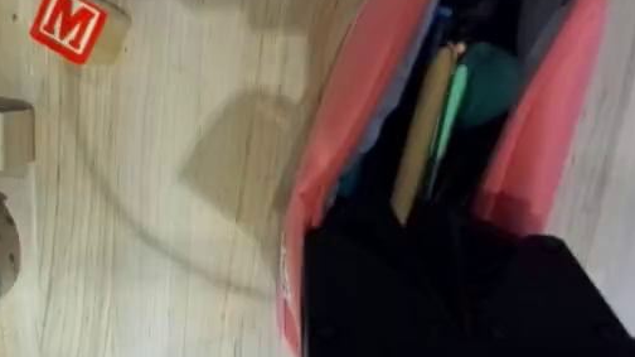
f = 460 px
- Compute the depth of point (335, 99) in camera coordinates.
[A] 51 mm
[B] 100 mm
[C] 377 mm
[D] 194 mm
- D
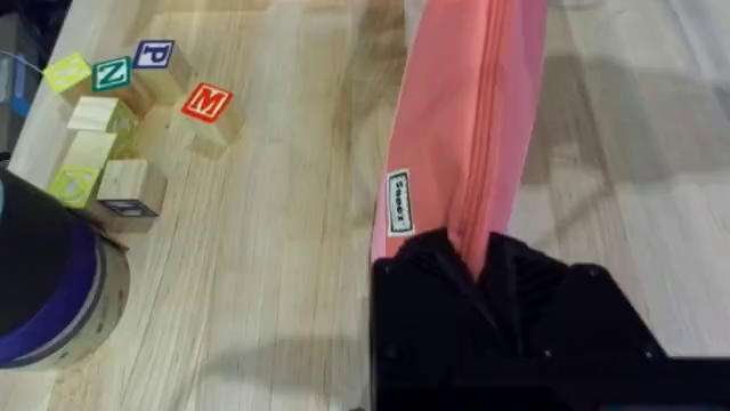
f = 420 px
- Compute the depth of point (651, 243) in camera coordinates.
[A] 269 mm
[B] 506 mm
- A
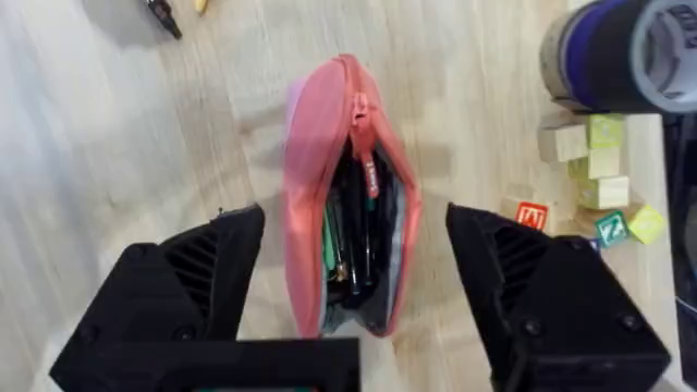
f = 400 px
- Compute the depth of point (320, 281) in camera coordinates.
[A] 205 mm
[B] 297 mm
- B
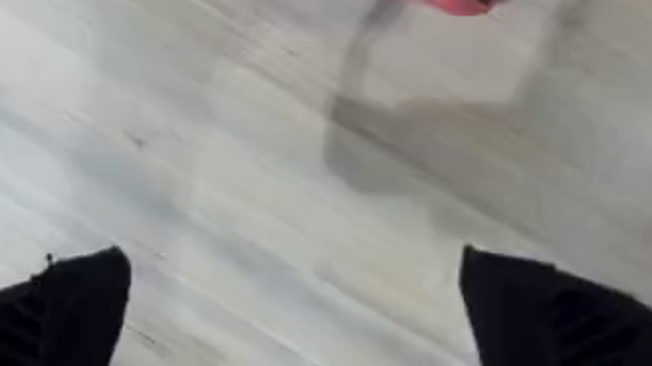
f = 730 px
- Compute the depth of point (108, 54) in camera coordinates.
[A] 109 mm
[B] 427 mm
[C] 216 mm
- B
